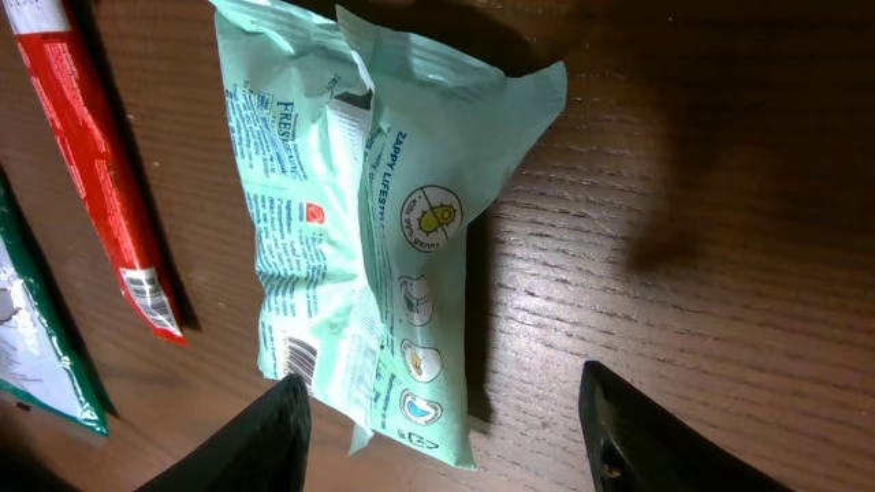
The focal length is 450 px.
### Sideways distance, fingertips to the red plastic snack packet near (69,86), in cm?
11.9 left

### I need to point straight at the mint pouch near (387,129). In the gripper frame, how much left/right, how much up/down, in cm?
0.9 left, then 5.6 up

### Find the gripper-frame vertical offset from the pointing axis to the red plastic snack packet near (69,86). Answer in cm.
5.8 up

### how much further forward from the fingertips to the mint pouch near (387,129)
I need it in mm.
14

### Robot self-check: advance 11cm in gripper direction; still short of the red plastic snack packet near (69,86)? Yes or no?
No.

